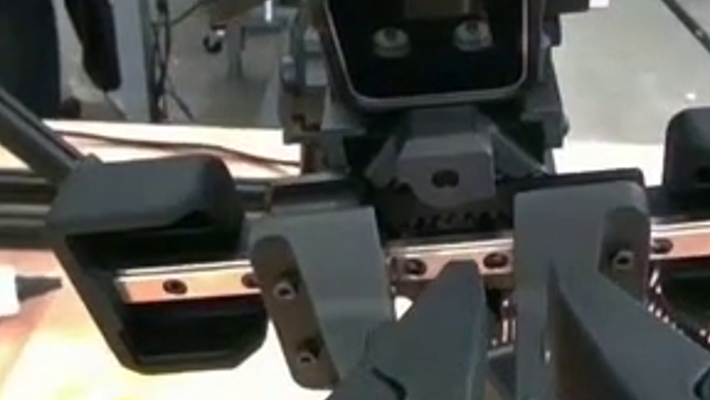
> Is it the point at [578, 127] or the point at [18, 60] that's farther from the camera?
Looks like the point at [578, 127].
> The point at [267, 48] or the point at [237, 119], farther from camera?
Farther: the point at [267, 48]
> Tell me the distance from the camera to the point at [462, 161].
It's 0.18 m away.
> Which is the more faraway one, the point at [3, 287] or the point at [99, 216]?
The farther one is the point at [3, 287].
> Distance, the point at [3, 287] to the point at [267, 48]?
About 2.49 m.
